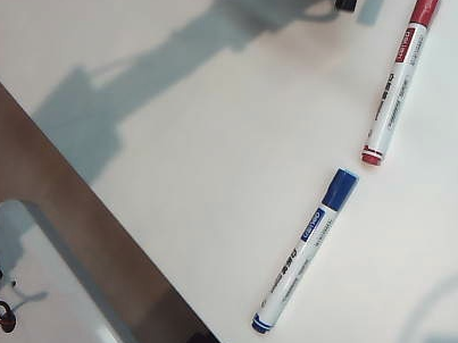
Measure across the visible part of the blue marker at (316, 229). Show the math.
Physical size: about 14.3 cm
Endpoints: (259, 330), (349, 172)
Apparent size = sqrt((349 - 259)^2 + (330 - 172)^2) = 182 px
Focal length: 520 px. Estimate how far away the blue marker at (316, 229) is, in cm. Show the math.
Distance = focal length * physical size / apparent size = 520 * 14.3 / 182 = 40.9 cm
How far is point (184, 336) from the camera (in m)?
1.31
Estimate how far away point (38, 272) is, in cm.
51.2
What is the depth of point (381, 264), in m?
0.39
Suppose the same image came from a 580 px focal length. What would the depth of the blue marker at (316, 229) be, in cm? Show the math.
Distance = focal length * physical size / apparent size = 580 * 14.3 / 182 = 45.6 cm
